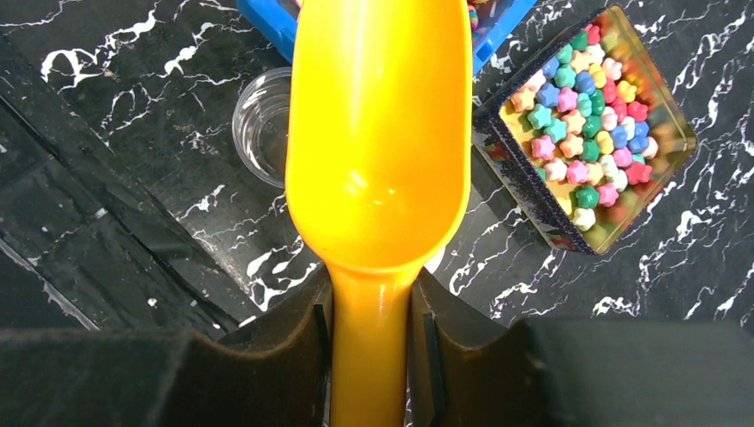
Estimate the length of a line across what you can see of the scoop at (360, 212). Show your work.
Real span ~ 5.2 cm
Endpoints: (290, 211), (462, 214)
Apparent span = sqrt((462 - 290)**2 + (214 - 211)**2) = 172 px
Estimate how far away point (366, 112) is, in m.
0.14
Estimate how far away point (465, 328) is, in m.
0.08
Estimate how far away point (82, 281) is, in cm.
28.5
